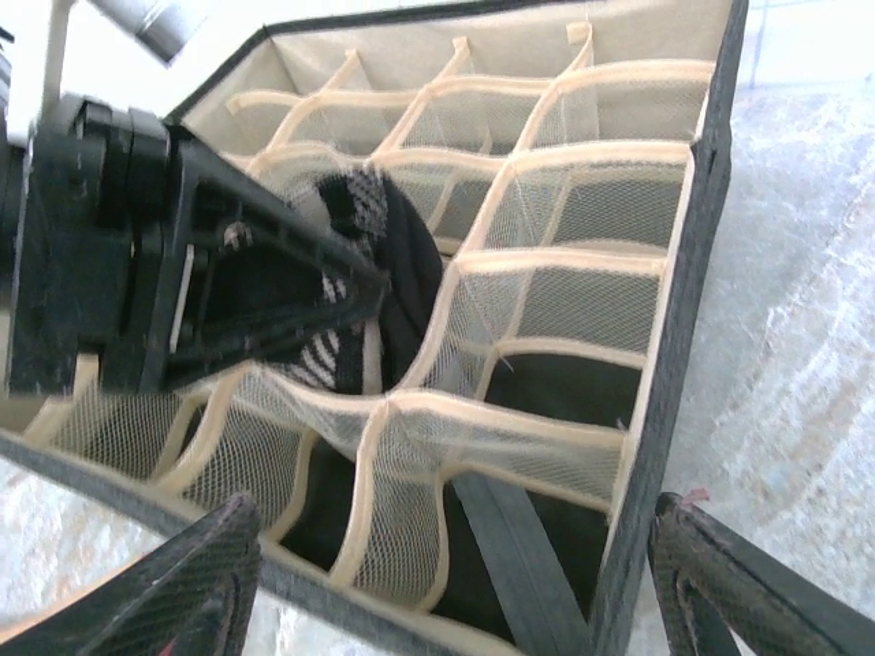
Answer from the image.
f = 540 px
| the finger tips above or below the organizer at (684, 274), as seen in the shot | below |
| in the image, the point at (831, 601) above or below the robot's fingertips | below |
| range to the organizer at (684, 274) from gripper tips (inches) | 4 |
